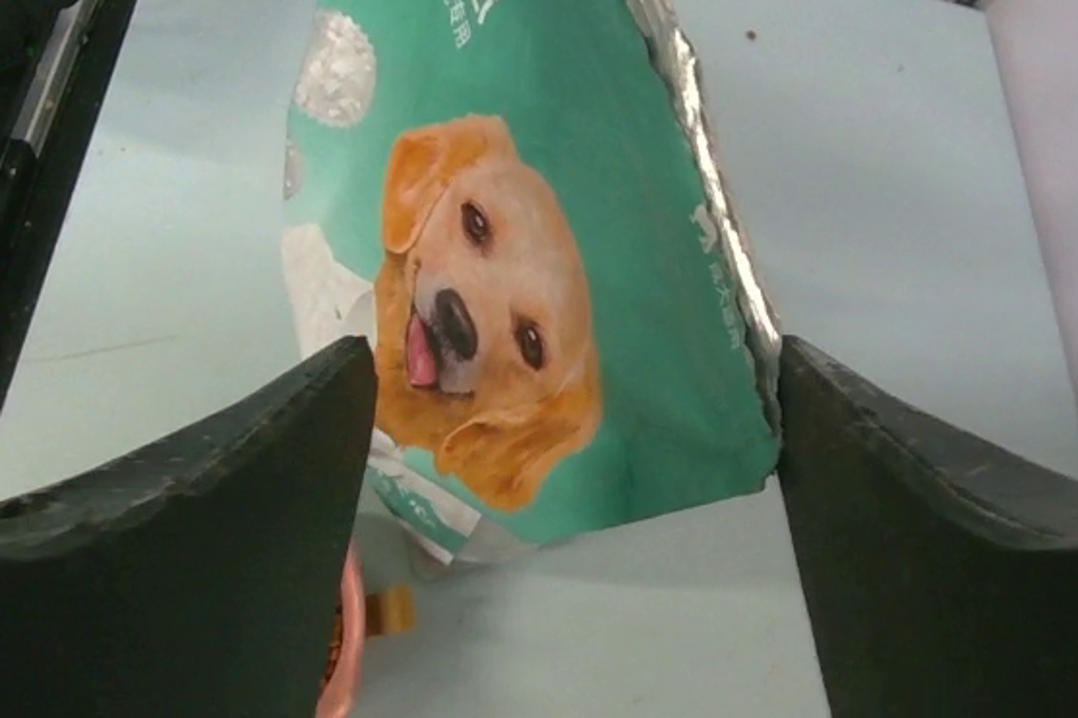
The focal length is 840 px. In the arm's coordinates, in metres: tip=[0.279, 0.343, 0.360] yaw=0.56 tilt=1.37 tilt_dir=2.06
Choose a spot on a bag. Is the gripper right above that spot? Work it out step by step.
Bag: at (506, 225)
Spot straight below the gripper: (445, 481)
Offset right in the image ≈ 0.000 m
Offset up in the image ≈ 0.055 m
Image right, in the arm's axes = (cos(yaw), sin(yaw)) = (cos(0.56), sin(0.56)) = (0.847, 0.531)
Image up, in the arm's axes = (-sin(yaw), cos(yaw)) = (-0.531, 0.847)
Move = offset right × image right + offset up × image up = 0.000 × (0.847, 0.531) + 0.055 × (-0.531, 0.847) = (-0.029, 0.047) m
Target = tip + move = (0.279, 0.343) + (-0.029, 0.047) = (0.250, 0.390) m
Distance to move = √((-0.029)² + 0.047²) = 0.055 m
Lined up (within 0.02 m)? 0.055 ≥ 0.02, so no
